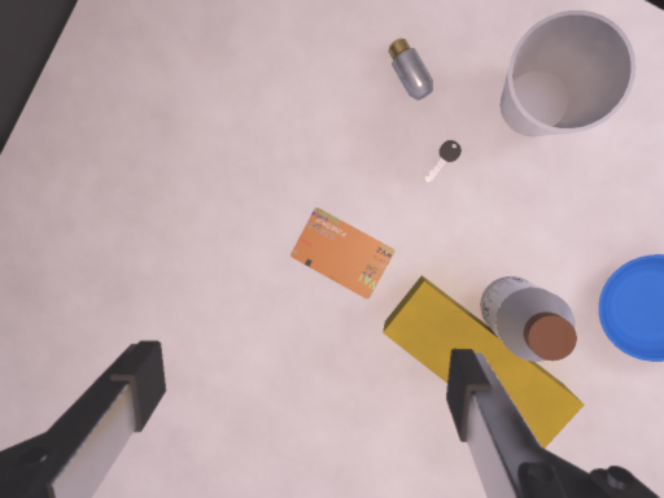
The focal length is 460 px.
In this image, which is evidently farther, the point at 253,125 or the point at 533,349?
the point at 253,125

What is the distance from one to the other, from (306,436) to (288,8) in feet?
1.34

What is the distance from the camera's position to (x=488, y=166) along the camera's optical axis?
0.41 metres

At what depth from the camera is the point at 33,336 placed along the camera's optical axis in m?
0.49

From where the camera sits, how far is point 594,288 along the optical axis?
0.41 metres

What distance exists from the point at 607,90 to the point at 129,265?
44.8cm

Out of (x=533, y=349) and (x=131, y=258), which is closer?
(x=533, y=349)

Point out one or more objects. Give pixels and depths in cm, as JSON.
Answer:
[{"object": "bowl", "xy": [636, 308], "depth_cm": 39.9}, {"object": "block", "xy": [453, 327], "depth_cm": 38.2}, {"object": "bottle", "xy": [529, 319], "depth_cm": 31.5}, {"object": "cup", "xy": [567, 74], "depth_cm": 38.4}, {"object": "plug", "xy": [410, 69], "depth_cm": 39.4}, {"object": "card", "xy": [343, 253], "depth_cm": 43.6}]

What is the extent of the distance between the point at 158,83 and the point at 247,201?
0.14 metres

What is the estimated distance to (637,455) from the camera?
1.348ft

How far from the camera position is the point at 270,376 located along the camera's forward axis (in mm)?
456

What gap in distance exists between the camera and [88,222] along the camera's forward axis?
1.552 ft

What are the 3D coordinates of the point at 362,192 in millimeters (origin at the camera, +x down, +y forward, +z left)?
(-52, 431, -28)

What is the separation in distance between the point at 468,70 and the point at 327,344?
0.923ft

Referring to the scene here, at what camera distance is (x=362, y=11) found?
420mm

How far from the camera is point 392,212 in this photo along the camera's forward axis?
16.84 inches

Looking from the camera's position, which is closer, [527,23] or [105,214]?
[527,23]

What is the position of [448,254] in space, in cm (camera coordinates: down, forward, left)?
(0.5, 42.3, -10.6)
